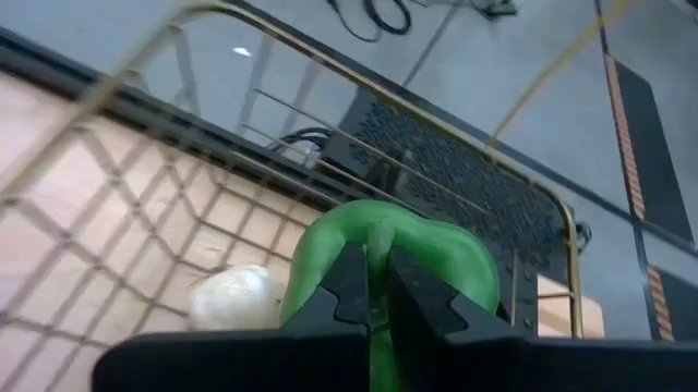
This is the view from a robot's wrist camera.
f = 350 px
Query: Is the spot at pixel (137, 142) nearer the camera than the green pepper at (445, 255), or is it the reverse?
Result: The green pepper at (445, 255).
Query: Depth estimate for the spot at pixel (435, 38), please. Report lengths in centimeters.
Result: 194 centimeters.
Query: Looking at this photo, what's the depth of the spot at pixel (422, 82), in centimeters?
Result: 174 centimeters.
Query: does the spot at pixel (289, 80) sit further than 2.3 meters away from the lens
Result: No.
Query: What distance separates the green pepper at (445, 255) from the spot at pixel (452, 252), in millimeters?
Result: 3 millimeters.
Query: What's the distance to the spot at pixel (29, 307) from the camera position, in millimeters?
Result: 185 millimeters.
